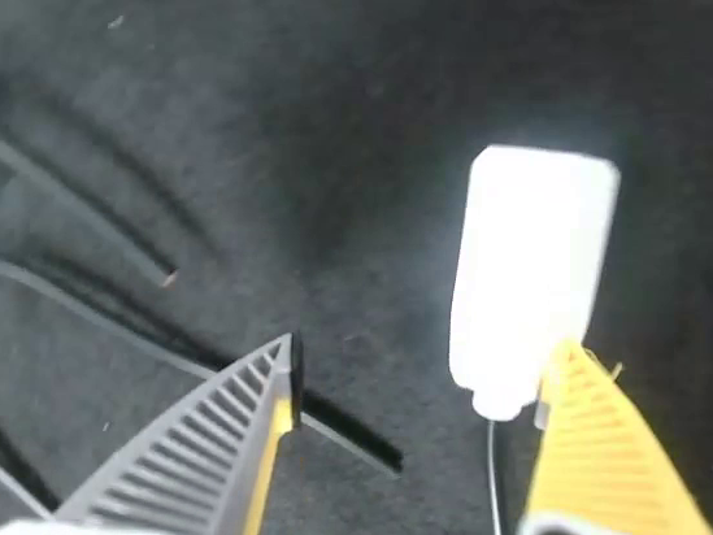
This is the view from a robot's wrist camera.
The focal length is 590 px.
Question: camera to the point at column 243, row 487 longer than camera to the point at column 690, row 413?
a: No
b: Yes
Answer: a

Question: Distance from the point at column 590, row 17 to the point at column 583, row 108?
a: 4.2 centimeters
b: 1.9 centimeters
Answer: b

Question: What's the range from the camera to the point at column 31, row 368?
a: 6.2 centimeters
b: 10.0 centimeters
c: 16.1 centimeters
d: 25.7 centimeters
Answer: c

Question: If I'm looking through this camera, how far away is the point at column 407, row 294?
a: 14.9 centimeters
b: 50.7 centimeters
c: 27.5 centimeters
d: 8.1 centimeters
Answer: a

Question: What is the distance between the point at column 243, row 487 and the point at column 31, row 368, measured point to point?
a: 10.0 centimeters
b: 5.6 centimeters
Answer: a

